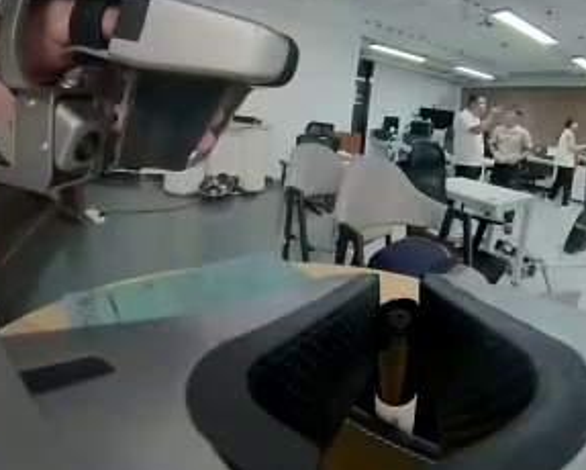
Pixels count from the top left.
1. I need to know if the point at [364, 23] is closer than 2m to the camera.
No
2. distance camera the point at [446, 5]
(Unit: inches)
101.4in
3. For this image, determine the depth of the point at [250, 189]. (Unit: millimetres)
3769mm
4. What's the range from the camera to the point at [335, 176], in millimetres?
1667mm
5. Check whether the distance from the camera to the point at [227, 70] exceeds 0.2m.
No
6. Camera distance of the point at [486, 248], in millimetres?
1837mm
